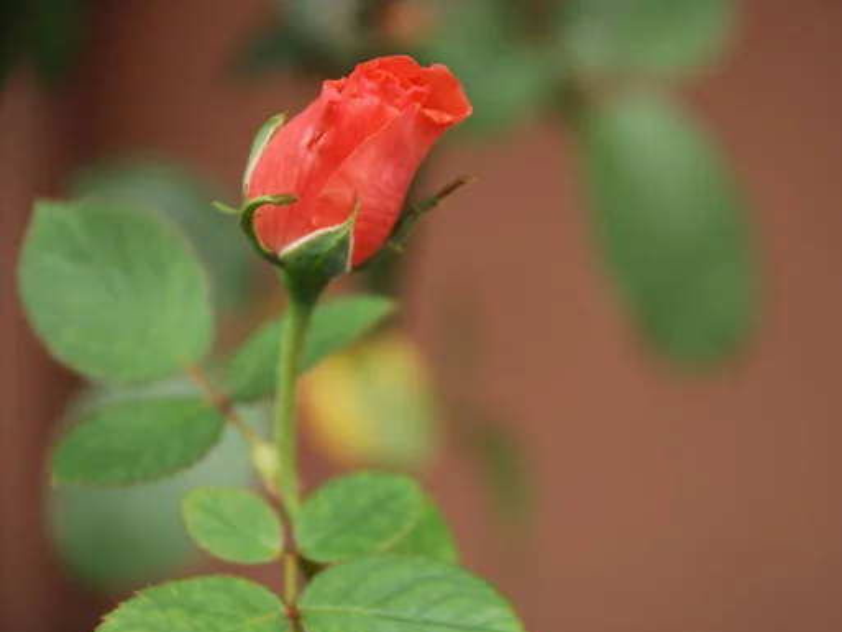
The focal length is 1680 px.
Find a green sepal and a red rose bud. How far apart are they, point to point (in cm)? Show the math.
Green sepal: pixel (319, 258), depth ≈ 29.9 cm
Red rose bud: pixel (348, 160), depth ≈ 28.0 cm
Gap across the image ≈ 1.7 cm
Depth gap = 29.9 − 28.0 = 1.9 cm
Straight-line distance = √(gap across the image² + depth gap²) = √(1.7² + 1.9²) = 2.5 cm
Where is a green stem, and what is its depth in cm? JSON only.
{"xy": [291, 398], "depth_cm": 32.8}
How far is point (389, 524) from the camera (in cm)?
31.7
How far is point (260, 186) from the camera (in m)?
0.29
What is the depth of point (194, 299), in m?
0.37
